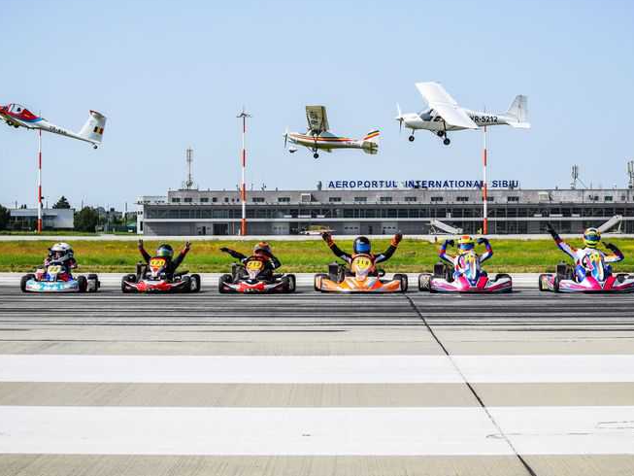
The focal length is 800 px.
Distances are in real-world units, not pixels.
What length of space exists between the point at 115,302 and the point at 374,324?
8190mm

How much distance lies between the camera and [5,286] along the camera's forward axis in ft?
91.4

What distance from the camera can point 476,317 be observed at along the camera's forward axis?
54.9ft

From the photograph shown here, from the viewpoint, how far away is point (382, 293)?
77.9ft

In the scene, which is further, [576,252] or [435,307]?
[576,252]

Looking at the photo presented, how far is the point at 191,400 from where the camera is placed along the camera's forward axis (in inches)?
349

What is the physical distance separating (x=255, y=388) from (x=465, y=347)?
4.24 meters

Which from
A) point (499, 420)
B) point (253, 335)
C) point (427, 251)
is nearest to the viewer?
point (499, 420)

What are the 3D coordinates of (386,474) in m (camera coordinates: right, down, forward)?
(0.55, 1.85, 6.27)

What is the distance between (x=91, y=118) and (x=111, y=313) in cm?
5815

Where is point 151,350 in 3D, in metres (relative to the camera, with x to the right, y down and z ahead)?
(-2.54, 1.73, 12.45)

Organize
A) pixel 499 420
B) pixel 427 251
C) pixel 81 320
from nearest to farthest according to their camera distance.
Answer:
pixel 499 420 < pixel 81 320 < pixel 427 251

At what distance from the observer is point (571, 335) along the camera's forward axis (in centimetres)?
1378

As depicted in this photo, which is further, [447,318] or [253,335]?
[447,318]

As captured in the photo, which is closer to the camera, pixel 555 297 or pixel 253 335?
pixel 253 335

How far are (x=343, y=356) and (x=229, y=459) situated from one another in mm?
5155

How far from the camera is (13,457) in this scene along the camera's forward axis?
22.5 feet

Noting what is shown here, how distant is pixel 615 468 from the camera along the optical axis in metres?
6.30

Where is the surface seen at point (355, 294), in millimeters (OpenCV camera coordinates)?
(1141, 1656, 23278)

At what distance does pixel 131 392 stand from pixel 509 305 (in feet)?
39.9

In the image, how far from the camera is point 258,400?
8.82m

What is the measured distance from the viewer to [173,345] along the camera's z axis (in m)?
12.9

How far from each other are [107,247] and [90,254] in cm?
1046
